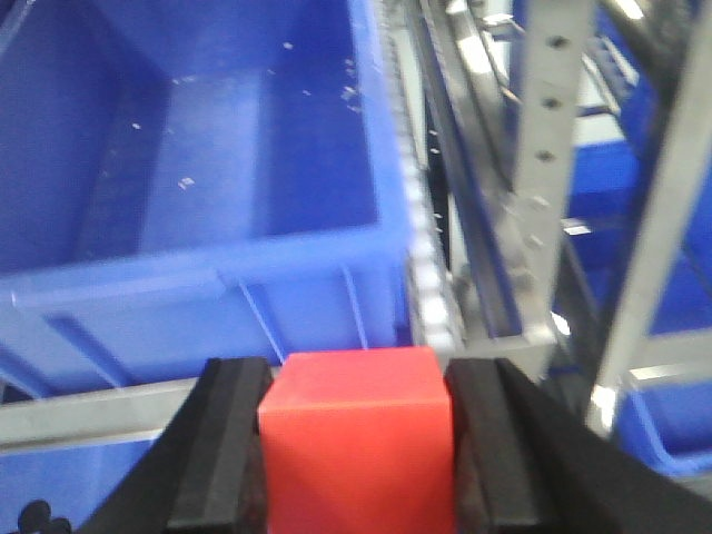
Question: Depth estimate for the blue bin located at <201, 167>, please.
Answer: 25.0 inches

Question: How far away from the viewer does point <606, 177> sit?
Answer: 47.1 inches

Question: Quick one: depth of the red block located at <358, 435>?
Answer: 3.7 inches

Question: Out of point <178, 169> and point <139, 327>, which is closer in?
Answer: point <139, 327>

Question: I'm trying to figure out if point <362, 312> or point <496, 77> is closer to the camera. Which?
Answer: point <362, 312>

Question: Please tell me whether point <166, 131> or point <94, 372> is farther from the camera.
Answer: point <166, 131>

